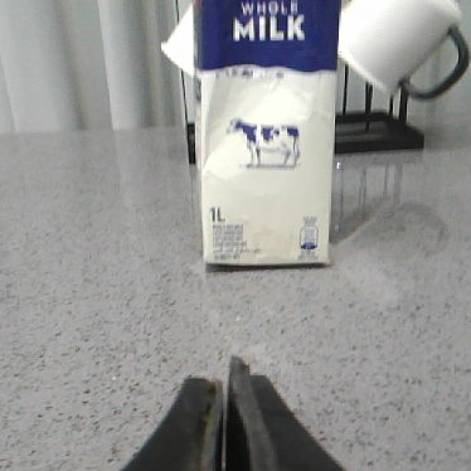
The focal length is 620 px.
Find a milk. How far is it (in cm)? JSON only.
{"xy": [266, 53], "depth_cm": 31.1}
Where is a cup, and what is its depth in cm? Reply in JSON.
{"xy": [387, 38], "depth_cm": 52.1}
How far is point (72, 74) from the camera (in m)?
0.737
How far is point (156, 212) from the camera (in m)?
0.466
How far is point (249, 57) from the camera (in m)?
0.311
